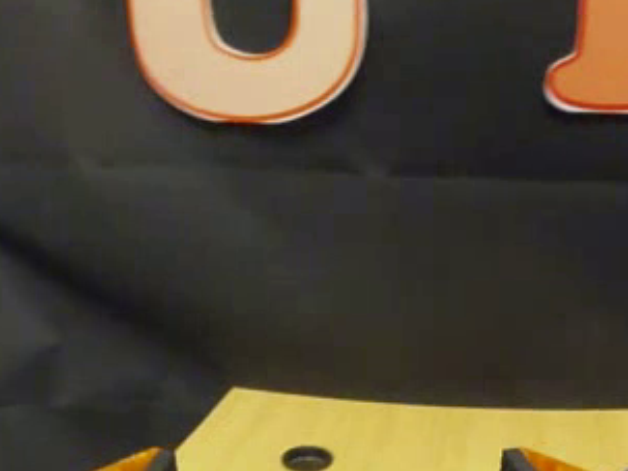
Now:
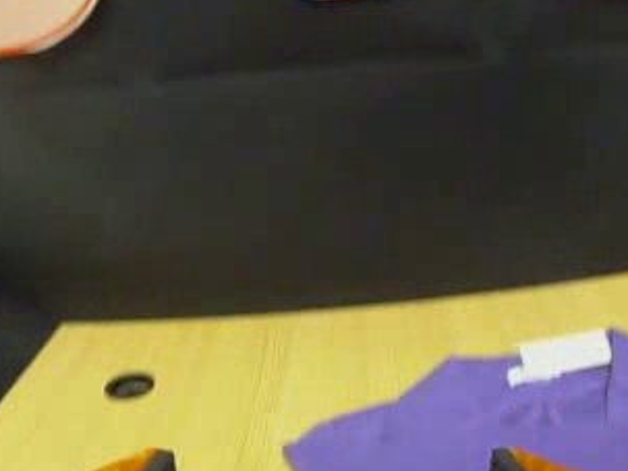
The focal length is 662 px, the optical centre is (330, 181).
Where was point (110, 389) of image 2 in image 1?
[285, 458]
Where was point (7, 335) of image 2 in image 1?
[176, 388]
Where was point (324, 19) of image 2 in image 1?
[567, 131]
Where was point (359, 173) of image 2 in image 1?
[576, 283]
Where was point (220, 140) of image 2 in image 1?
[448, 235]
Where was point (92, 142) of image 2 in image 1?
[315, 219]
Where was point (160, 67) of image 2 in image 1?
[401, 156]
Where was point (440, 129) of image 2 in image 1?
out of view
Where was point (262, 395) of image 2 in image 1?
out of view
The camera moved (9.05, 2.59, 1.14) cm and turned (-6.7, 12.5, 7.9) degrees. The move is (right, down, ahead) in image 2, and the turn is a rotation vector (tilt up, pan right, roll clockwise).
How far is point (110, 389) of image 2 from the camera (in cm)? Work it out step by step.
In image 1: (285, 458)
Lens distortion: too large to triangulate
Estimated depth: about 67.5 cm
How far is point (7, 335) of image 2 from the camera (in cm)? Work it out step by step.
In image 1: (176, 388)
Lens distortion: too large to triangulate
Estimated depth: about 81.7 cm
